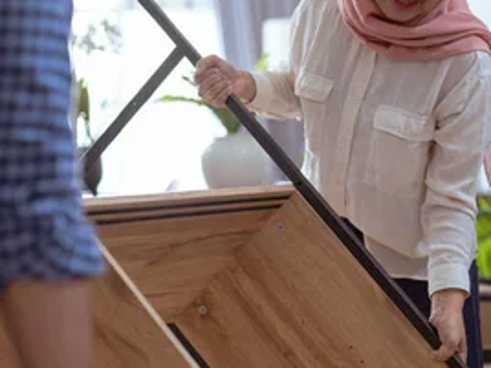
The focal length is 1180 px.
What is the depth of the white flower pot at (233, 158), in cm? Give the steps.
Endpoints: (200, 162), (272, 162)
Real size ≈ 14.7 cm
Size in pixels = 272 - 200 = 72 px
Distance = focal length · real size / size in pixels = 1180 · 14.7 / 72 = 240.9 cm
